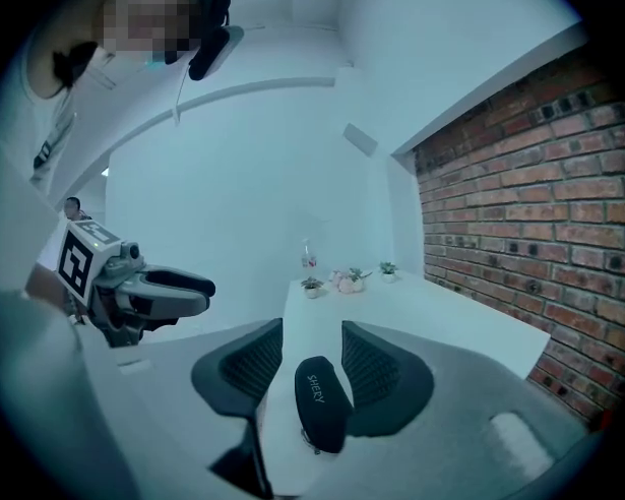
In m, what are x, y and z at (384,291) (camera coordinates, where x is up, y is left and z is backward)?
(-0.162, -0.283, -0.563)

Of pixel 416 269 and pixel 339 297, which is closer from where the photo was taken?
pixel 339 297

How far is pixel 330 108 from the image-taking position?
32.94 inches

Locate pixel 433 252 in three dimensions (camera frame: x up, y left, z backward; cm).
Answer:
(-1.7, -67.1, -72.8)

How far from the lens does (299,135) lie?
2.775 feet

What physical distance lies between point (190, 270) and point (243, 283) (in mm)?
394

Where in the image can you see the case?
[320,403]

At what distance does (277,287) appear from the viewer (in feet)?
3.034

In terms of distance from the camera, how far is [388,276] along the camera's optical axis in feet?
2.015

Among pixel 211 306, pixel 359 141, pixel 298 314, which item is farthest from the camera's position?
pixel 211 306

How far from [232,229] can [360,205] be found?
0.803 m

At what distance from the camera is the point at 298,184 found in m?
0.877

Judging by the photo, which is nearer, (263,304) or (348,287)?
(348,287)

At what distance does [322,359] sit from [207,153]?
4.072 ft

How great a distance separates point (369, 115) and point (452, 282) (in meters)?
1.055

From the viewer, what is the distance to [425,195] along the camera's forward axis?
0.723 meters

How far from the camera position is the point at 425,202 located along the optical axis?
2.413ft

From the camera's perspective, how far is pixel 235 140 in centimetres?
81.6
